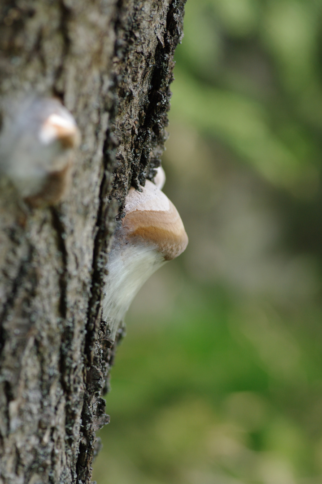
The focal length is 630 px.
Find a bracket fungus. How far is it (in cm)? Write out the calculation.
Pixel: (140, 248)
Edges: (110, 334), (164, 176)
Apparent size = sqrt((164 - 110)^2 + (334 - 176)^2) = 167 px
Real size ≈ 5.3 cm
Depth = focal length * real size / apparent size = 630 * 5.3 / 167 = 20.0 cm
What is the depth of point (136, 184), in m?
0.200
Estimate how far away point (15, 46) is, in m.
0.146
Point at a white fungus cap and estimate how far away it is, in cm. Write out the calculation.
Pixel: (154, 222)
Edges: (129, 188), (179, 254)
Apparent size = sqrt((179 - 129)^2 + (254 - 188)^2) = 83 px
Real size ≈ 2.6 cm
Depth = focal length * real size / apparent size = 630 * 2.6 / 83 = 19.7 cm
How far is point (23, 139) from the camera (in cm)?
14.5
